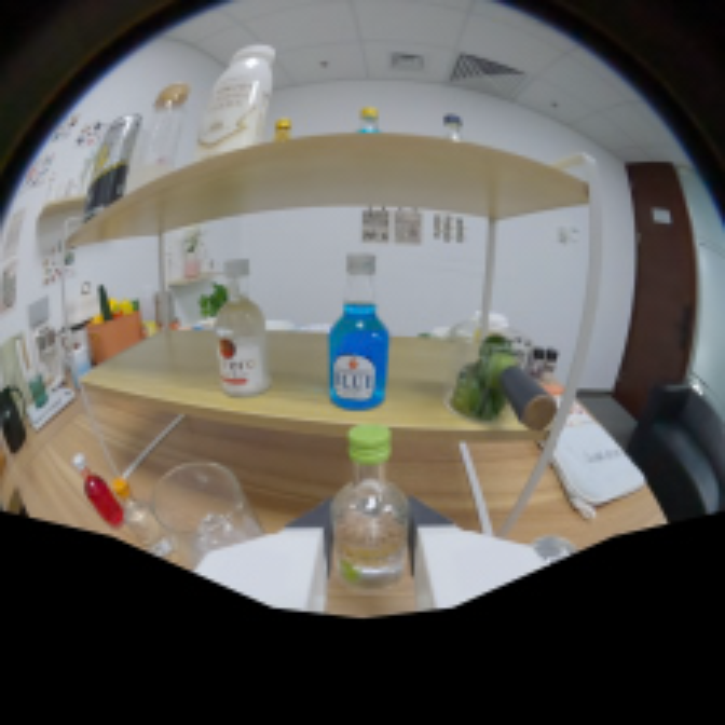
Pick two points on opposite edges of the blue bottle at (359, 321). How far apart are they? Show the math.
Real size ≈ 9.9 cm
Opposite edges: (359, 254), (359, 409)
Apparent size = 409 - 254 = 155 px
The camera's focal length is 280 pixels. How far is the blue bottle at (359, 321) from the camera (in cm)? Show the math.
Depth = focal length × real size / apparent size = 280 × 9.9 / 155 = 17.9 cm
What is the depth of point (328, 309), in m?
2.02
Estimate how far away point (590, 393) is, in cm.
206.1
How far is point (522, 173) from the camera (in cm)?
11.5
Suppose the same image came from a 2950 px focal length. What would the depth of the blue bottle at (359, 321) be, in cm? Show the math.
Depth = focal length × real size / apparent size = 2950 × 9.9 / 155 = 188.4 cm
